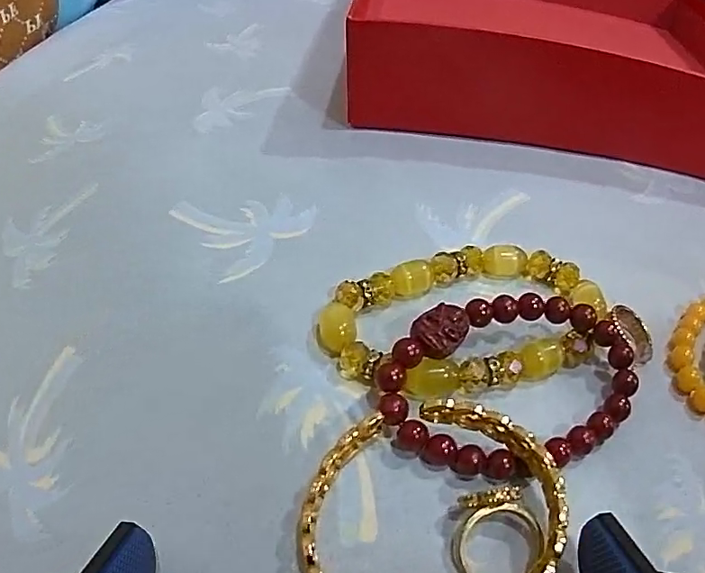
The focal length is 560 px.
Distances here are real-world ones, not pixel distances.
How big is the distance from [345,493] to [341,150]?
0.140 m

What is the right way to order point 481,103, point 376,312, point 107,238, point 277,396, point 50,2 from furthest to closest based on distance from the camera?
point 50,2, point 481,103, point 107,238, point 376,312, point 277,396

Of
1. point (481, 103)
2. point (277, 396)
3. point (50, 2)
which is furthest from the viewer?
point (50, 2)

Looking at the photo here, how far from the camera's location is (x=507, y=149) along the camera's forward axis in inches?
8.72

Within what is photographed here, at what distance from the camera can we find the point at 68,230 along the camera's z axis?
18.8cm

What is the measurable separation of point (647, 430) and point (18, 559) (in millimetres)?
170

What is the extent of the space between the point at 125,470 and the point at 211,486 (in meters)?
0.023

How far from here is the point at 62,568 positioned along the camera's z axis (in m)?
0.106

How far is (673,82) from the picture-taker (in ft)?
0.616

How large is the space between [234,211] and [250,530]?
0.371 ft

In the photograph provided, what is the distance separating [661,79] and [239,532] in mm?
219

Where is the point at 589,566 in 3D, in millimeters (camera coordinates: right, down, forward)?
(50, 57, 97)

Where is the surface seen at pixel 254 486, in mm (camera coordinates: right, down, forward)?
(-24, 47, 124)

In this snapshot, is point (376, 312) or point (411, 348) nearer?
point (411, 348)

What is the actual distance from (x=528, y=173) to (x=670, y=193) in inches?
2.60

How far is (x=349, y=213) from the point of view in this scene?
191 mm

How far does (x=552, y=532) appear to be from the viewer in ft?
0.363

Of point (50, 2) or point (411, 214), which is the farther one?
point (50, 2)

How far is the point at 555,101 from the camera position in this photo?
20.7 centimetres

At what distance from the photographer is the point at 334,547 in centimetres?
11.4

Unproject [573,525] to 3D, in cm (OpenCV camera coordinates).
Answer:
(5.3, 5.6, 11.6)

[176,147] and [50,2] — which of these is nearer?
[176,147]

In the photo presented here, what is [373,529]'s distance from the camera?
0.383ft
